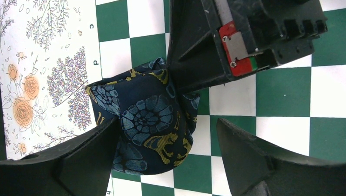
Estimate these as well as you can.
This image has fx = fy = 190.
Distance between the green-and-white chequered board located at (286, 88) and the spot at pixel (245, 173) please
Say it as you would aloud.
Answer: Nine centimetres
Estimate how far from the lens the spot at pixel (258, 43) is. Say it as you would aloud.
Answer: Six centimetres
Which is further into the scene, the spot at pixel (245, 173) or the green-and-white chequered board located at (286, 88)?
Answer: The green-and-white chequered board located at (286, 88)
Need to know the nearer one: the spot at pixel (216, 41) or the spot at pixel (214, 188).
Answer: The spot at pixel (216, 41)
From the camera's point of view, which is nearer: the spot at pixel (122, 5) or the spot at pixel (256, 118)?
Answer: The spot at pixel (256, 118)
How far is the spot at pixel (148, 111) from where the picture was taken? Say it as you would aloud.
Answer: Twelve centimetres
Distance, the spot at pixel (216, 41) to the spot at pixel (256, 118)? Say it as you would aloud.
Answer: Ten centimetres
